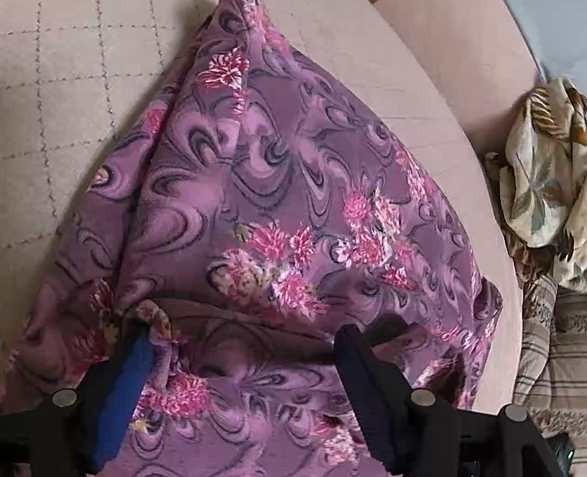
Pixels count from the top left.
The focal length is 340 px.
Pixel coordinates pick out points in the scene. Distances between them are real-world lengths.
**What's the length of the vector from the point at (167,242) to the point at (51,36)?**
13.6 cm

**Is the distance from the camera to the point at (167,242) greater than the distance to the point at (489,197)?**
no

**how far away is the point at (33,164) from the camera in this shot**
11.3 cm

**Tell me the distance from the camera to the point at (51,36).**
12.2 cm

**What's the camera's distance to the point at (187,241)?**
11.9 cm

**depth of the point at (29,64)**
11.3 cm

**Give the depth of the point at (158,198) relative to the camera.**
11.7 cm

